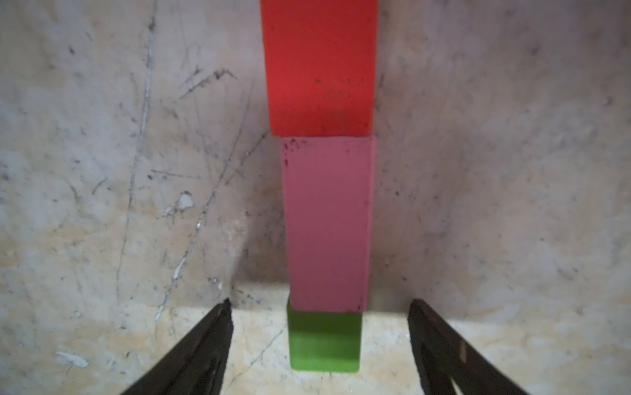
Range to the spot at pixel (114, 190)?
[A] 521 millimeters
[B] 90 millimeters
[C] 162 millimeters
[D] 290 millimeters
[B] 90 millimeters
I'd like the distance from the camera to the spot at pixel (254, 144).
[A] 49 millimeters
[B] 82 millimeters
[B] 82 millimeters
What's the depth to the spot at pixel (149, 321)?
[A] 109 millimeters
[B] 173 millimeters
[A] 109 millimeters
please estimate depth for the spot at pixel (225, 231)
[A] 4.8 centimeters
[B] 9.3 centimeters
[B] 9.3 centimeters
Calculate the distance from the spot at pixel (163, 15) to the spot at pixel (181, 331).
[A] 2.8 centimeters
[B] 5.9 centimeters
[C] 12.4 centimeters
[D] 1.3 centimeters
[C] 12.4 centimeters
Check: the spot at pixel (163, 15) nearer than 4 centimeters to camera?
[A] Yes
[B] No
[B] No
